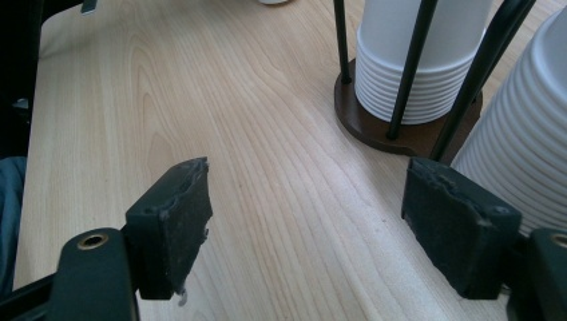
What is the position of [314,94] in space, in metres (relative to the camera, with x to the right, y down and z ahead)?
(0.028, -0.058, 0.255)

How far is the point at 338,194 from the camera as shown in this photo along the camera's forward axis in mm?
203

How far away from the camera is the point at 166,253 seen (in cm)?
6.8

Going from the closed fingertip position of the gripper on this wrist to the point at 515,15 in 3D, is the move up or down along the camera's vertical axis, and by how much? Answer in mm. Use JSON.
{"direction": "up", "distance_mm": 54}

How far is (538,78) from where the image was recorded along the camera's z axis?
0.098 m

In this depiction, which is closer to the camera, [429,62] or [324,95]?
[429,62]

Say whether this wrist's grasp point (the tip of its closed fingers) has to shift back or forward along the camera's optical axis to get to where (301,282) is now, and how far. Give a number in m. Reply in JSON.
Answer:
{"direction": "forward", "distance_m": 0.064}

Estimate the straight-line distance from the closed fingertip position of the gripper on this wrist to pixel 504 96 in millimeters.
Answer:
87

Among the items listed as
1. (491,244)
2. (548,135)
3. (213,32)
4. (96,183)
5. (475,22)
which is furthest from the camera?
(213,32)

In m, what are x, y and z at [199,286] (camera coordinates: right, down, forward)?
(-0.053, 0.082, 0.186)

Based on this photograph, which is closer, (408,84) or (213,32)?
(408,84)

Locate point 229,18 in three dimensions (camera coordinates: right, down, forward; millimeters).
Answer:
(-63, -167, 341)

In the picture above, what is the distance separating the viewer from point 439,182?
0.264ft

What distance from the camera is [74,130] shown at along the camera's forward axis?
289mm

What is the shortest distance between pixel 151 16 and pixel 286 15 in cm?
18.3

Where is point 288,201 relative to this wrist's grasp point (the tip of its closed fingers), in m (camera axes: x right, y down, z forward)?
(-0.005, 0.023, 0.094)

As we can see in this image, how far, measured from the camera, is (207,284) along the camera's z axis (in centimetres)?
18.6

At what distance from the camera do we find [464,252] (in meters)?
0.069

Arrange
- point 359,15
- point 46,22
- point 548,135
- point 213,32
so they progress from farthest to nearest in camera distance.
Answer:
point 46,22, point 213,32, point 359,15, point 548,135

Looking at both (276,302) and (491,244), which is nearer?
(491,244)

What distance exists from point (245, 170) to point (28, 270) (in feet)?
0.581

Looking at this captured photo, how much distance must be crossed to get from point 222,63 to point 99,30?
0.693 ft

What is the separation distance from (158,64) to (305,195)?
23.0 centimetres

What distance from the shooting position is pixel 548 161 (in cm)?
10.3

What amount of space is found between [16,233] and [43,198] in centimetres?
3.2

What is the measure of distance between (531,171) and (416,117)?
0.094 meters

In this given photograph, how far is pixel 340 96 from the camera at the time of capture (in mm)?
235
